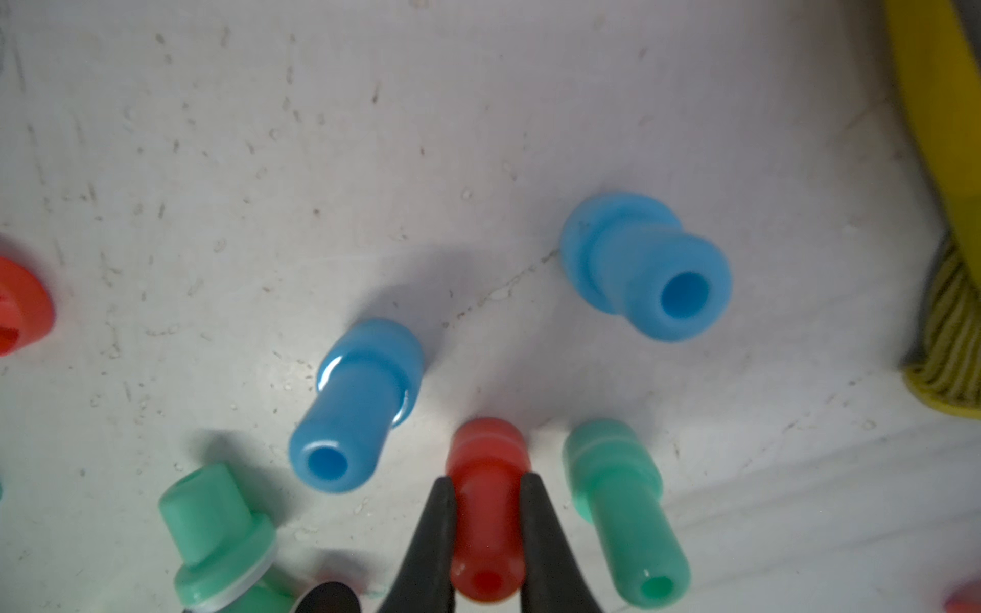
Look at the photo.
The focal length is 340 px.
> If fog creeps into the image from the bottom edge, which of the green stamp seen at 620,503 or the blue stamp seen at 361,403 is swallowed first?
the green stamp
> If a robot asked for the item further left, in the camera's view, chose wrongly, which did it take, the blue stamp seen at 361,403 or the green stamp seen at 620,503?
the green stamp
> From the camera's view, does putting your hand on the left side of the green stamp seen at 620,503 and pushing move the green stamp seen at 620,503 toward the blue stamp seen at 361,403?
no
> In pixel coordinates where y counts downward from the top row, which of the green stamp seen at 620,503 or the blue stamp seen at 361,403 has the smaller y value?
the blue stamp
